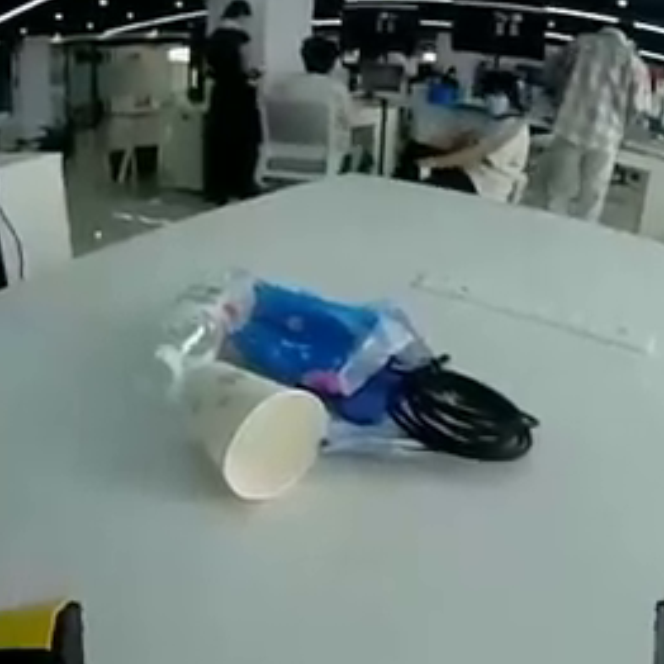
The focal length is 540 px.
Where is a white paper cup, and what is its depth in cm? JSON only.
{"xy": [259, 427], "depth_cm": 30.8}
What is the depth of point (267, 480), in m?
0.325
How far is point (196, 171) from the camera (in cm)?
419.9
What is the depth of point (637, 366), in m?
0.508
